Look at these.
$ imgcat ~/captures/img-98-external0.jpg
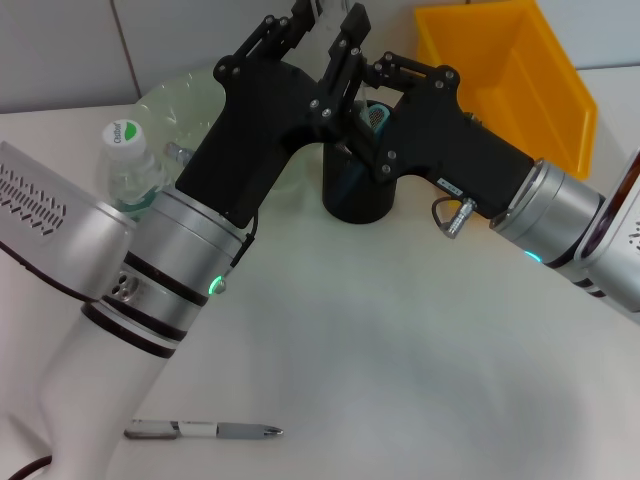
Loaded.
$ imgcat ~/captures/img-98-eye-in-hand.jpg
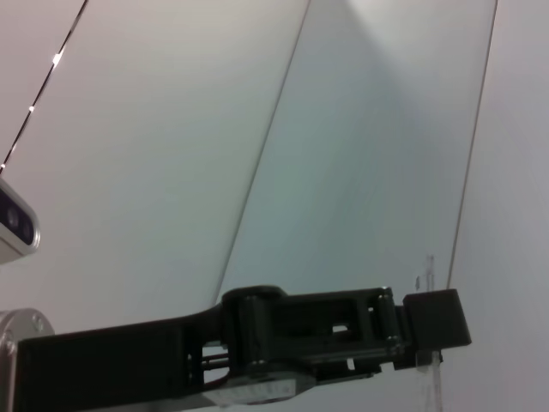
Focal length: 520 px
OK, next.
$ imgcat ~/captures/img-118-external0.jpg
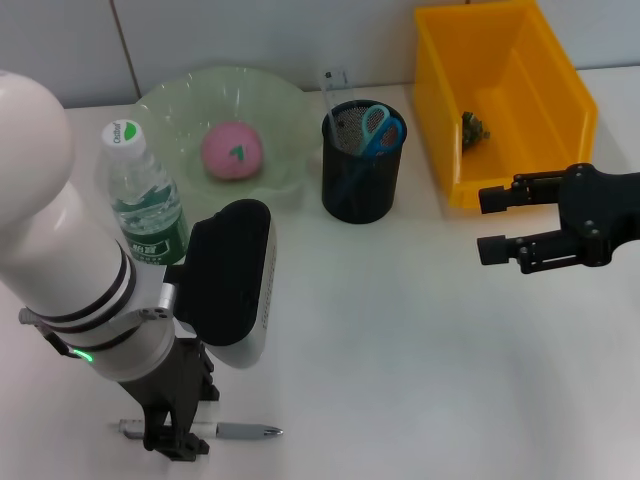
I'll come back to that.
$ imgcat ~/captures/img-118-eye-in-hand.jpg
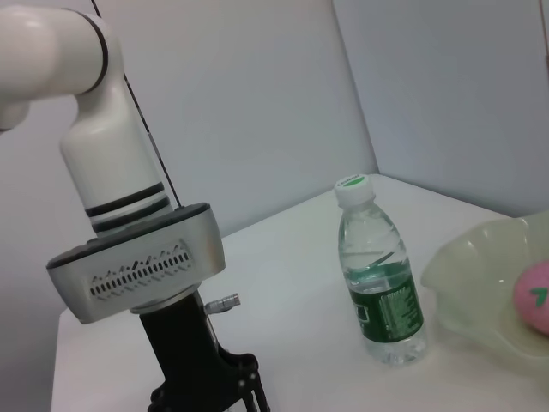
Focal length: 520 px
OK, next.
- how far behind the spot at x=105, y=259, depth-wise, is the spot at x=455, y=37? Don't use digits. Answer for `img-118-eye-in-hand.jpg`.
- Thirty-one centimetres.
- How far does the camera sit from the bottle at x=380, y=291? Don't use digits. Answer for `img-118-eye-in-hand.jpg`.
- Forty-six centimetres.
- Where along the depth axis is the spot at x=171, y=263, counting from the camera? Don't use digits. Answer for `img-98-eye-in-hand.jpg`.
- Eighty-three centimetres.
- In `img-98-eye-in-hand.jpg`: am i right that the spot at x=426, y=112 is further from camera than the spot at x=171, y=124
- No.
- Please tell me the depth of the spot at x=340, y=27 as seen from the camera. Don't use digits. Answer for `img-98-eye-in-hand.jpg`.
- Ninety-seven centimetres.
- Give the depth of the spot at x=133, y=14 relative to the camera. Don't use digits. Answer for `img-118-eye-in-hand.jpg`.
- Eighty centimetres.
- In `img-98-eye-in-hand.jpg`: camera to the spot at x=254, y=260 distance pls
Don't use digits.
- Eighty-four centimetres.
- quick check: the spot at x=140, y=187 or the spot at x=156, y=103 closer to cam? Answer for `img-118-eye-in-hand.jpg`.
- The spot at x=140, y=187.
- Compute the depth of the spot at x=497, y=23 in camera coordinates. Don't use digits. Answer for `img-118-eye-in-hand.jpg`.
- Fifty-eight centimetres.
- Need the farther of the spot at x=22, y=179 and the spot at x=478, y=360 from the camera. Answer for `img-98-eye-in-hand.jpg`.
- The spot at x=22, y=179.
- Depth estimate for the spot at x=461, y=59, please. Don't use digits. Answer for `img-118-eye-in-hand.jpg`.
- Sixty-six centimetres.
